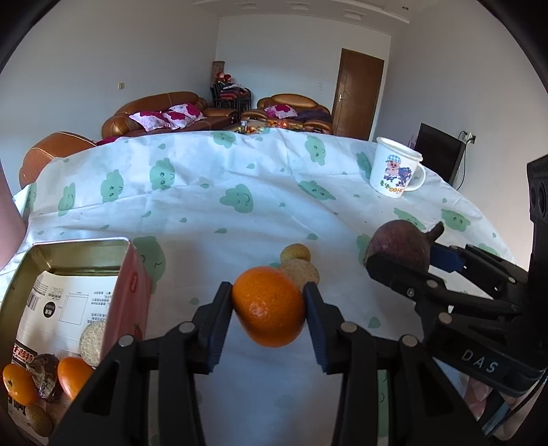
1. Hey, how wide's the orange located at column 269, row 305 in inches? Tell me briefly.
1.3 in or so.
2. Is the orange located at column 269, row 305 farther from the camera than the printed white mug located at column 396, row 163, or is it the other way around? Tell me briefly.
That would be the printed white mug.
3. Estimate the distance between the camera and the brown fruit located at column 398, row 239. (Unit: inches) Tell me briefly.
Estimated at 4.5 in.
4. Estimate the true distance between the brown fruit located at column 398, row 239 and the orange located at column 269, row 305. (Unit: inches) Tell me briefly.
They're about 3.6 in apart.
